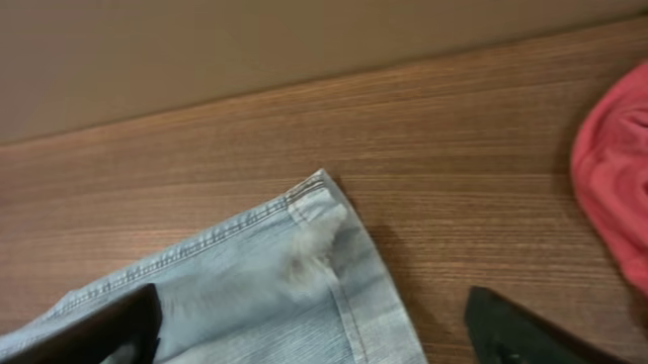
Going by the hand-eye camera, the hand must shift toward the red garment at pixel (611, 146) up.
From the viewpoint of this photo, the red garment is 180 mm away.
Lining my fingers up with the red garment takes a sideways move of 160 mm to the right.
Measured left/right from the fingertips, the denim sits 30 mm to the left.
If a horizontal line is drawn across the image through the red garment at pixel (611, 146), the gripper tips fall below it.
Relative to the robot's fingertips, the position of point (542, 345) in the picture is lower.
